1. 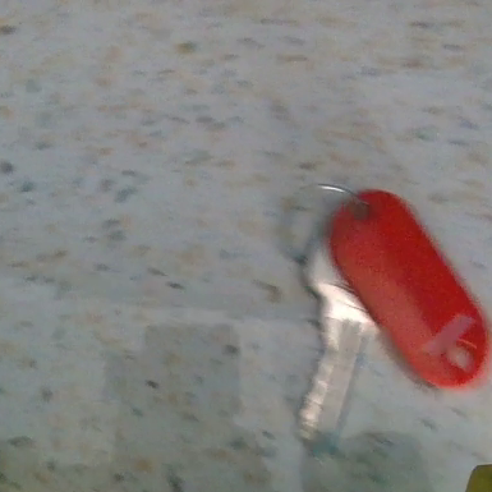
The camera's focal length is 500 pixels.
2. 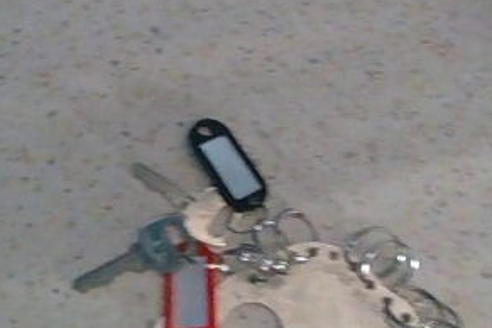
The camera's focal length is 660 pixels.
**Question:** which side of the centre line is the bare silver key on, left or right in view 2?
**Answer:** left

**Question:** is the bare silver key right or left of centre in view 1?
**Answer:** right

